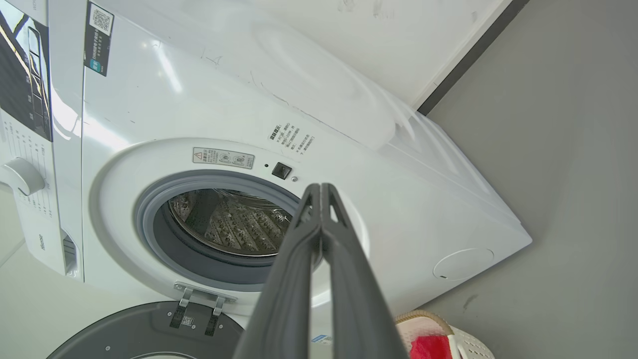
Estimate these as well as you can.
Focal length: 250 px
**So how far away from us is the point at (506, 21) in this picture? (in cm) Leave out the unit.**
71.0

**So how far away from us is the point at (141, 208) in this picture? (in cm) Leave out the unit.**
39.6

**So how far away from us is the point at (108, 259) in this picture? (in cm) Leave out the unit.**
46.5

